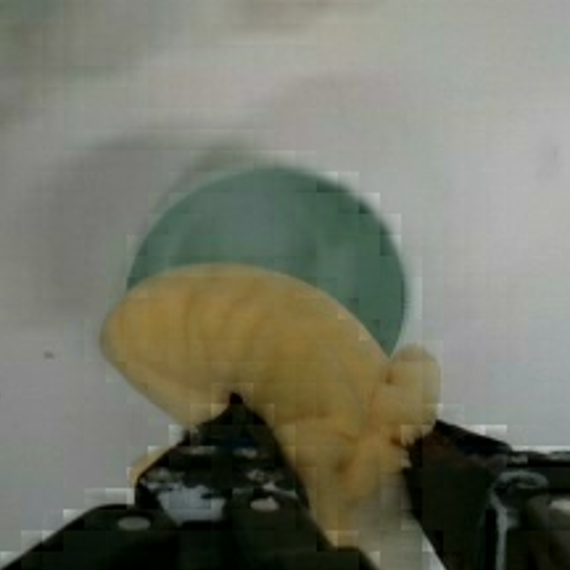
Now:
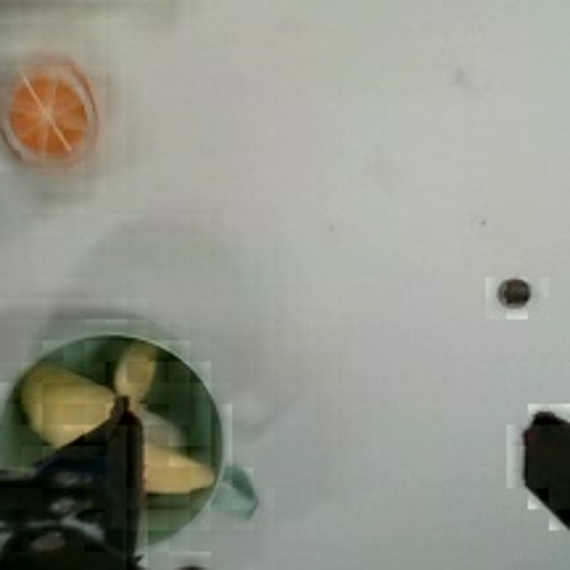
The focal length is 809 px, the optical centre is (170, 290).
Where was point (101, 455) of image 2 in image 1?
on the gripper
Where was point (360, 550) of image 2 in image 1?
out of view
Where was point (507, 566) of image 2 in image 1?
out of view
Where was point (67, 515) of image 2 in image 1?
on the gripper
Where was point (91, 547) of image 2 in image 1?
on the gripper
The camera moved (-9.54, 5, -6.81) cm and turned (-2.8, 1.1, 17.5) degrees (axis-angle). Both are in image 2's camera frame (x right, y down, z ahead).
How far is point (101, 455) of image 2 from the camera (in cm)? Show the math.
Match in image 1: it moves with the camera, so can't triangulate
Depth by eye ≈ 13.0 cm
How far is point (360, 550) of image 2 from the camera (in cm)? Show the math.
Match in image 1: out of view, so can't triangulate
Depth by eye ≈ 45.7 cm
